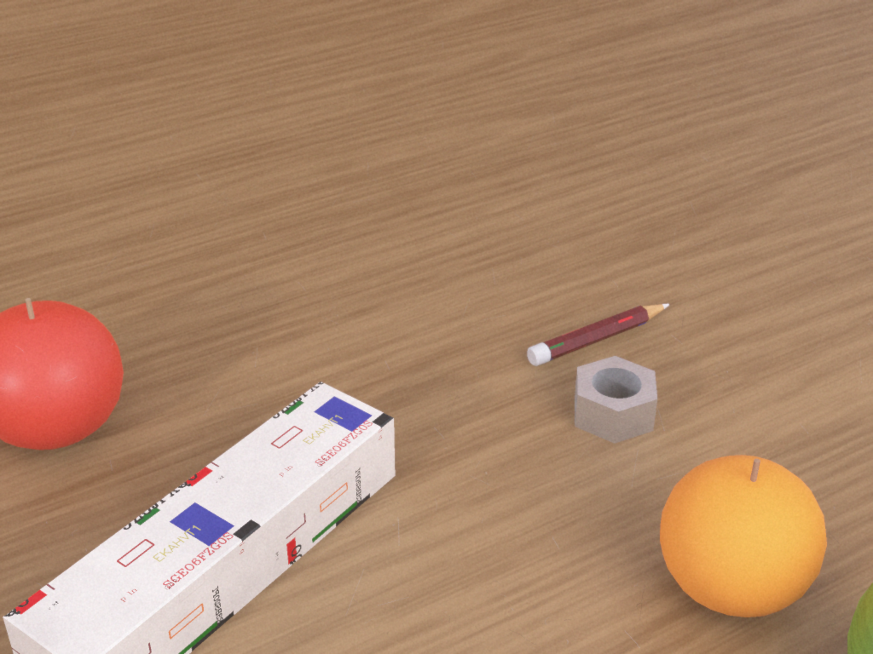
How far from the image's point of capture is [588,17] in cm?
105.3

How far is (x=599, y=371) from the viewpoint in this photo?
0.63 metres

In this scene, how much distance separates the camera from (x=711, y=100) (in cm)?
92.6

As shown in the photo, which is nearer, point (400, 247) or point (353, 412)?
point (353, 412)

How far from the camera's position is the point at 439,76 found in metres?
0.96

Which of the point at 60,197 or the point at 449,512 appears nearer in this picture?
the point at 449,512

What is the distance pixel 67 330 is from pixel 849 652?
1.187ft

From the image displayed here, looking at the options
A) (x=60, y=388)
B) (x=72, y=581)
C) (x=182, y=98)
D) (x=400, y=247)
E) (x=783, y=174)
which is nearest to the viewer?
(x=72, y=581)

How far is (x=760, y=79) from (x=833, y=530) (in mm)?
483

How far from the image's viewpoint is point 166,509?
52.4 centimetres

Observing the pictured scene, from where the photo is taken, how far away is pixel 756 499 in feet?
1.63

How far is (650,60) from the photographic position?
3.228 feet

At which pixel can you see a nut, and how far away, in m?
(612, 411), 0.605 m

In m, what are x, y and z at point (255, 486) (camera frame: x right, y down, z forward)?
(-0.077, 0.068, 0.535)

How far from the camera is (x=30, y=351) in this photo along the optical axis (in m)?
0.57

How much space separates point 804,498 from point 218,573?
235mm

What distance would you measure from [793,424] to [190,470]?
0.970ft

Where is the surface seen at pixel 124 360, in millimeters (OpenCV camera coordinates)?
(-165, 18, 668)
